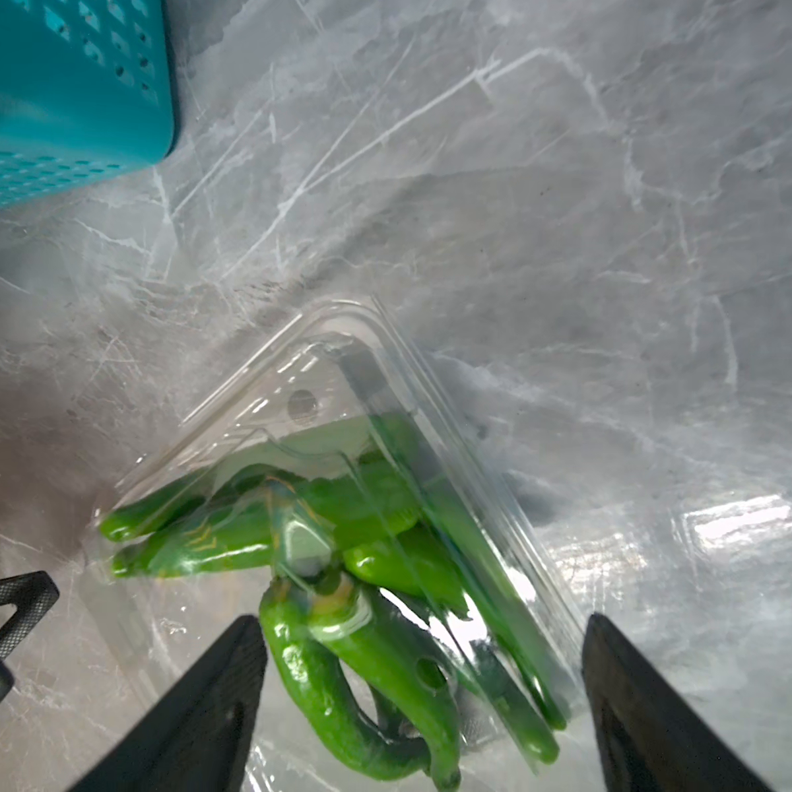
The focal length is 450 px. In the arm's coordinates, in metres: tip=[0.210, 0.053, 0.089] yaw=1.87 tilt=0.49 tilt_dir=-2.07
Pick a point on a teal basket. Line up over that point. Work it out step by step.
Teal basket: at (13, 100)
Where the gripper would land: (497, 505)
Error right in the image ≈ -0.132 m
Error up in the image ≈ 0.124 m
Image right, in the arm's axes = (cos(yaw), sin(yaw)) = (cos(1.87), sin(1.87)) = (-0.295, 0.956)
Image up, in the arm's axes = (-sin(yaw), cos(yaw)) = (-0.956, -0.295)
Move = error right × image right + error up × image up = -0.132 × (-0.295, 0.956) + 0.124 × (-0.956, -0.295) = (-0.080, -0.163) m
Target = tip + move = (0.210, 0.053) + (-0.080, -0.163) = (0.130, -0.110) m
Length of the move = √((-0.080)² + (-0.163)²) = 0.182 m
Already lined up (within 0.02 m)? 0.182 ≥ 0.02, so no
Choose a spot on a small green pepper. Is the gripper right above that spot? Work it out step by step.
Small green pepper: at (387, 757)
Where the gripper would land: (497, 505)
Error right in the image ≈ -0.024 m
Error up in the image ≈ -0.065 m
Image right, in the arm's axes = (cos(yaw), sin(yaw)) = (cos(1.87), sin(1.87)) = (-0.295, 0.956)
Image up, in the arm's axes = (-sin(yaw), cos(yaw)) = (-0.956, -0.295)
Move = error right × image right + error up × image up = -0.024 × (-0.295, 0.956) + (-0.065) × (-0.956, -0.295) = (0.069, -0.004) m
Target = tip + move = (0.210, 0.053) + (0.069, -0.004) = (0.279, 0.049) m
Length of the move = √(0.069² + (-0.004)²) = 0.069 m
Lined up (within 0.02 m)? 0.069 ≥ 0.02, so no
